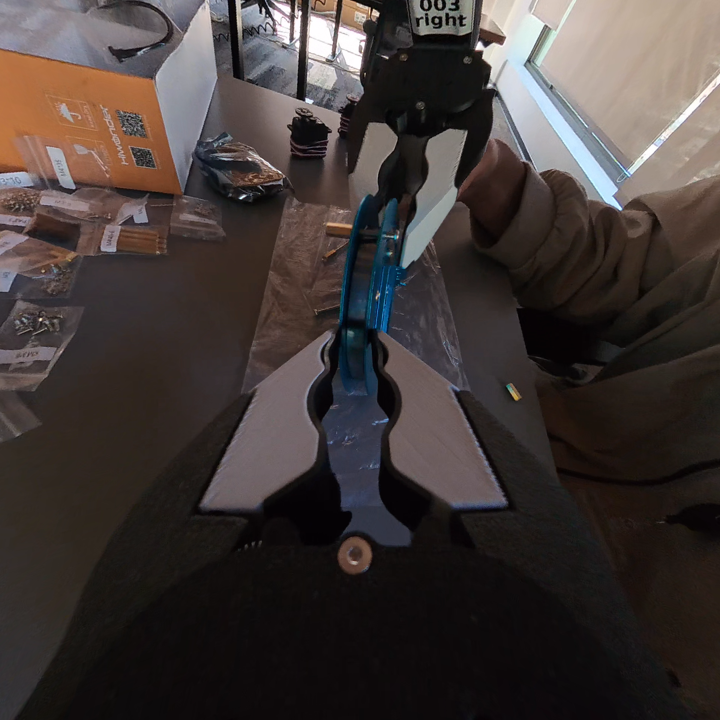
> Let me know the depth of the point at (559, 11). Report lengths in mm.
2985 mm.
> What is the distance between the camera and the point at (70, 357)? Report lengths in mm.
189 mm.
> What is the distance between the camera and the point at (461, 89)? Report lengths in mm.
196 mm.
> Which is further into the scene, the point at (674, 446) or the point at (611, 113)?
The point at (611, 113).
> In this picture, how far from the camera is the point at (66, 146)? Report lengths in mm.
245 mm.
